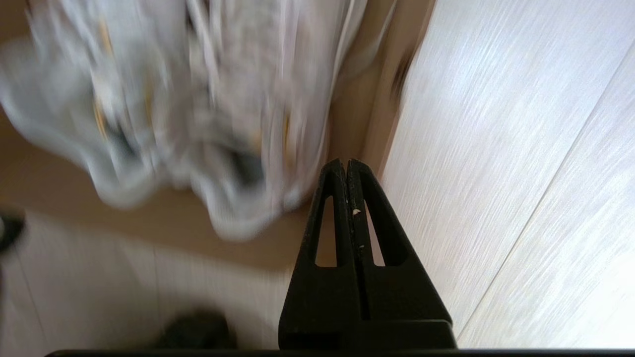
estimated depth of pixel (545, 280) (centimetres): 35.1
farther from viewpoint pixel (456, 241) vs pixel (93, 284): pixel (93, 284)
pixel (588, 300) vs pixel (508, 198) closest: pixel (508, 198)
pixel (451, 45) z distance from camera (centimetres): 25.0
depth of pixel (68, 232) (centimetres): 42.2
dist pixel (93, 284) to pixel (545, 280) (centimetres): 60.1
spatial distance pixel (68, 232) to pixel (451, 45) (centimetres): 50.3
